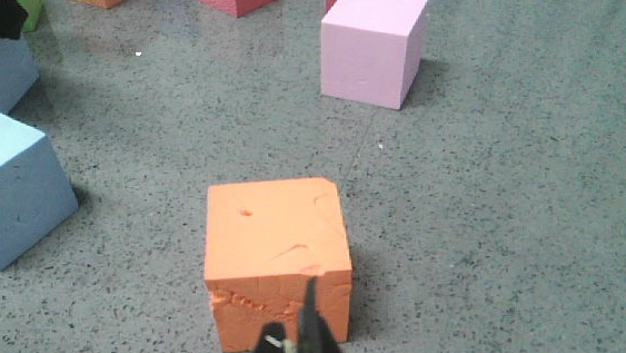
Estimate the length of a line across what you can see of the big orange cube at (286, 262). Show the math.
Actual size ≈ 6.3 cm
Edges: (205, 270), (351, 257)
Size in pixels = √((351 − 205)² + (270 − 257)²) = 147 px
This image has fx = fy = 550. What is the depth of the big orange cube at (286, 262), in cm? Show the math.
Distance = focal length × actual size ÷ size in pixels = 550 × 6.3 ÷ 147 = 23.6 cm
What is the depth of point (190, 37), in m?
0.495
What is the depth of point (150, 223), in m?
0.336
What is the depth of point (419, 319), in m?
0.281
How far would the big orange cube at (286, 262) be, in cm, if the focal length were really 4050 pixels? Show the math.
Distance = focal length × actual size ÷ size in pixels = 4050 × 6.3 ÷ 147 = 173.6 cm
